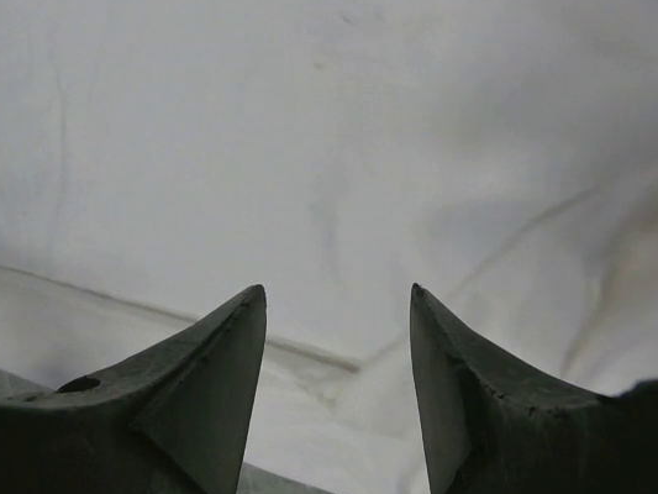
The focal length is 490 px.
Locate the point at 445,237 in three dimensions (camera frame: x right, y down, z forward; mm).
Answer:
(50, -4, 208)

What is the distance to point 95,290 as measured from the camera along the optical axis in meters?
0.371

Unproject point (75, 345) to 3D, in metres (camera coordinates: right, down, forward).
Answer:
(-0.213, 0.083, 0.419)

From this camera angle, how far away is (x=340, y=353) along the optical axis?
265 millimetres

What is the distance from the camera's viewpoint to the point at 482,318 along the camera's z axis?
212mm

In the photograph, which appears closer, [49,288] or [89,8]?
[89,8]

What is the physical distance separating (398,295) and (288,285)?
6.5 cm

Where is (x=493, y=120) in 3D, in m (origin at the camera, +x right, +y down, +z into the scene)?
(0.062, -0.048, 0.180)

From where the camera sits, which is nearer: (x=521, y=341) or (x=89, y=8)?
(x=521, y=341)

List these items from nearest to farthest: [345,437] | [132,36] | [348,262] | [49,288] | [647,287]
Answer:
[647,287]
[348,262]
[132,36]
[345,437]
[49,288]

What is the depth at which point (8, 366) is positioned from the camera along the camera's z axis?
0.515 meters

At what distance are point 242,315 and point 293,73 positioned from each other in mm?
136

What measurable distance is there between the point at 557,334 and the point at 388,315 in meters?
0.078

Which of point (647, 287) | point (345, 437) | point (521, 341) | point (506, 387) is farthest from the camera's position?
point (345, 437)

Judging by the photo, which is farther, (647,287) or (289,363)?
(289,363)

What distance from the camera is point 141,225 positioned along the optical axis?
0.314m

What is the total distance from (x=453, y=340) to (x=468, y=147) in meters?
0.111

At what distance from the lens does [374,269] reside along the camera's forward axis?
23.3cm

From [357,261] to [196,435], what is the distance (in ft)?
0.507

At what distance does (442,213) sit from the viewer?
204 millimetres

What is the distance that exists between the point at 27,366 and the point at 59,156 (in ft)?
0.858

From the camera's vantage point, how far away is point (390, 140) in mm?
204

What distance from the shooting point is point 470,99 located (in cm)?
18.1
